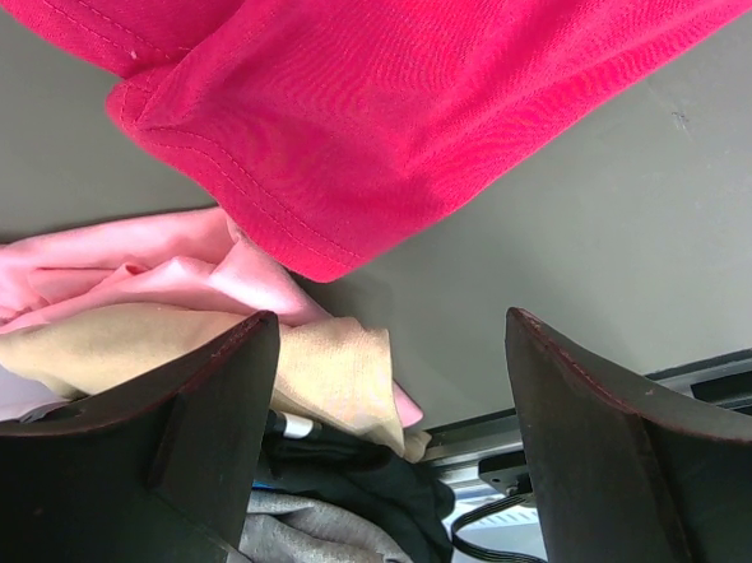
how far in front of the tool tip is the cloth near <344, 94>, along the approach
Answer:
The cloth near <344, 94> is 46 mm ahead.
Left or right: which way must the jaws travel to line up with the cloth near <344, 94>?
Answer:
Left, no doubt.
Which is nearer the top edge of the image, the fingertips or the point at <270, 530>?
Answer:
The fingertips are nearer the top of the image than the point at <270, 530>.
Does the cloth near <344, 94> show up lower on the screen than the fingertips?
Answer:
No.
